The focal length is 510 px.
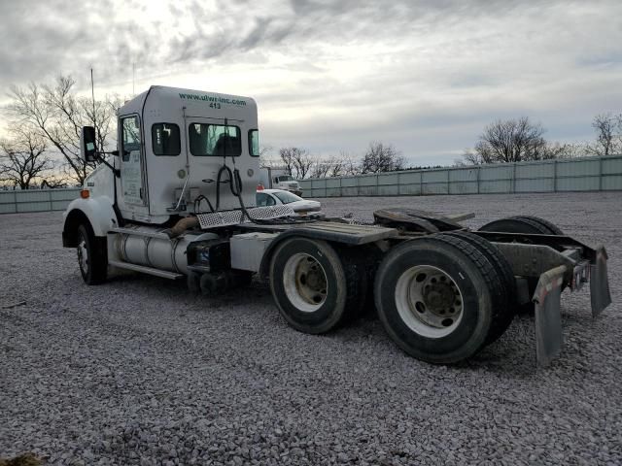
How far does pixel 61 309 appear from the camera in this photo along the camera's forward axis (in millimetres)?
6875

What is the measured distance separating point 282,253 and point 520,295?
95.5 inches

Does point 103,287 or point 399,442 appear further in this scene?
point 103,287

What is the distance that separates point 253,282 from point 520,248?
4400mm

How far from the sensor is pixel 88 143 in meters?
7.52

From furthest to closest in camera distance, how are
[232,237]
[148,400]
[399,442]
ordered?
[232,237]
[148,400]
[399,442]

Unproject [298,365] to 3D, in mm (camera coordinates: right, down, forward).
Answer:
(-106, 1160, 4461)

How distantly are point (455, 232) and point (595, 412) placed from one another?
177 cm

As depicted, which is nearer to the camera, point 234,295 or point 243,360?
point 243,360

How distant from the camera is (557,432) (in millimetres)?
3166

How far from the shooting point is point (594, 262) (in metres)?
4.95

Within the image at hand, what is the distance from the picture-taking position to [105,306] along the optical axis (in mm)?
6953

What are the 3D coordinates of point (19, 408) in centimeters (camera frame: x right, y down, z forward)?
(-216, 130, 379)

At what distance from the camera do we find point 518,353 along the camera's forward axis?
178 inches

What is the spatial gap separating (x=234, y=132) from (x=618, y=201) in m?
21.4

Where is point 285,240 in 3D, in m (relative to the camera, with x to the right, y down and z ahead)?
(-0.28, 0.08, 5.53)

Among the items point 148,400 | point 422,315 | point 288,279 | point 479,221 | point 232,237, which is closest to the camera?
point 148,400

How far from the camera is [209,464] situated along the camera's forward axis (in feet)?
9.72

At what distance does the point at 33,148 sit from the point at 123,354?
199ft

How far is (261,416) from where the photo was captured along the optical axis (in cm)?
351

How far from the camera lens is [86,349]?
5.09 meters

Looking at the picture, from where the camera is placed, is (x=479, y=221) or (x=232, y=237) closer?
(x=232, y=237)

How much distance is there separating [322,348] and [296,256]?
1.04 metres
